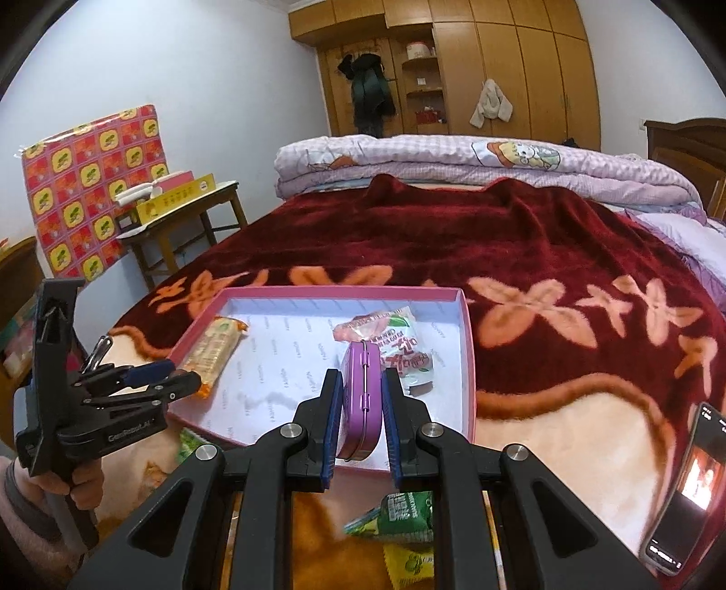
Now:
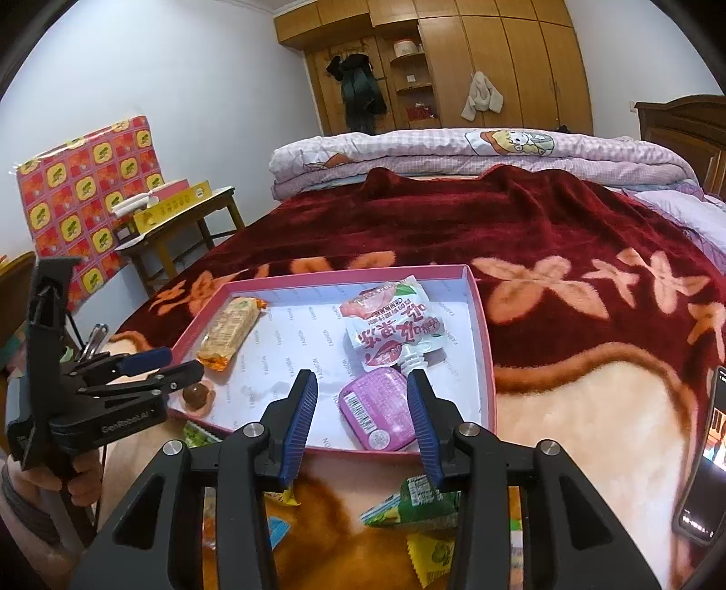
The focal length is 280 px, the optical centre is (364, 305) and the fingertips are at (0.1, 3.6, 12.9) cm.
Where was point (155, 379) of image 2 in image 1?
[156, 390]
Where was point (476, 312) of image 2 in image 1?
[466, 337]
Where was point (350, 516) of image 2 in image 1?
[333, 523]
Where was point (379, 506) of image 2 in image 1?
[360, 517]
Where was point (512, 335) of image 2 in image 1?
[499, 361]
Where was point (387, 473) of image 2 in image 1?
[370, 488]
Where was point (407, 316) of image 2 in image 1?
[397, 349]
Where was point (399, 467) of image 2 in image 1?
[380, 482]
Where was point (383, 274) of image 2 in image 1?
[379, 293]
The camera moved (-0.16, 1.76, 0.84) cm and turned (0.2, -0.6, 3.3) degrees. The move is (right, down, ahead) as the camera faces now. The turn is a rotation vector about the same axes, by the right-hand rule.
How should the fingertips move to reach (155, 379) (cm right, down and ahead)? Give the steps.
In image 1: (156, 390)
Lens distortion: too large to triangulate
Depth by eye ≈ 14.7 cm
Right of the camera ≈ -14.2 cm
Down from the camera ≈ 5.1 cm
Offset = (right, down, depth) − fingertips = (-14.2, 5.1, 14.7) − (0.1, 3.6, 12.9) = (-14.3, 1.5, 1.8) cm
Between the fingers? no
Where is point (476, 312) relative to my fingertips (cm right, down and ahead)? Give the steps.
In image 1: (466, 337)
Lens distortion: too large to triangulate
Depth by eye ≈ 21.2 cm
Right of the camera ≈ 9.0 cm
Down from the camera ≈ 0.5 cm
Offset = (right, down, depth) − fingertips = (9.0, 0.5, 21.2) − (0.1, 3.6, 12.9) = (8.9, -3.1, 8.3) cm
Between the fingers? no
